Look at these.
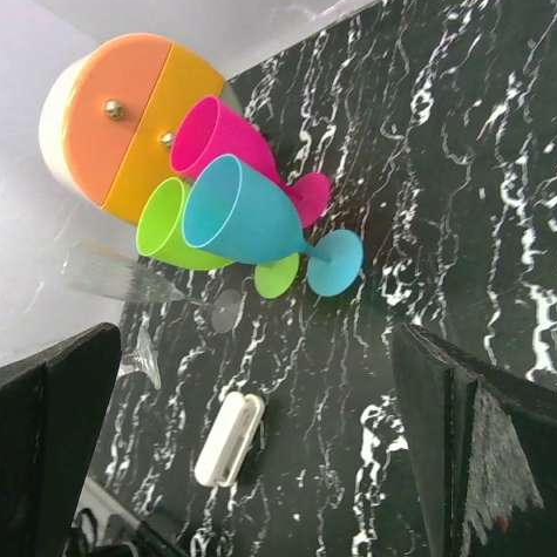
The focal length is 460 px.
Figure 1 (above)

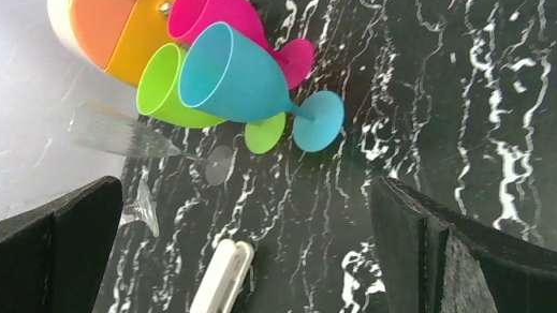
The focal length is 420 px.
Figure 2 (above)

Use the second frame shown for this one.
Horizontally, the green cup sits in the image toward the left.
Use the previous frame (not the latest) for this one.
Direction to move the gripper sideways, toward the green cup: left.
